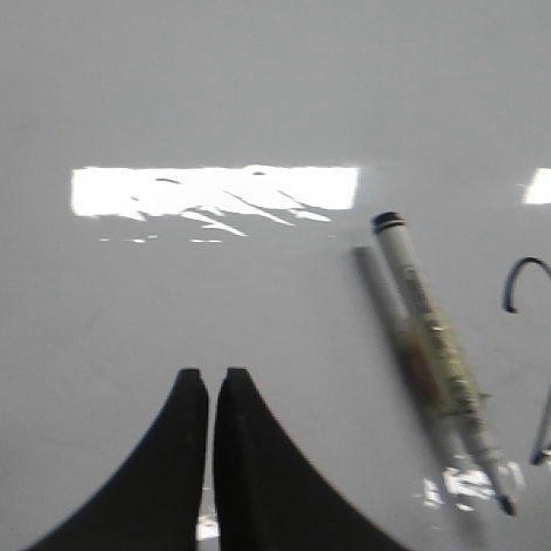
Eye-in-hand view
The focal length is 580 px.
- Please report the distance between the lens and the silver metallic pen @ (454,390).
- 257 millimeters
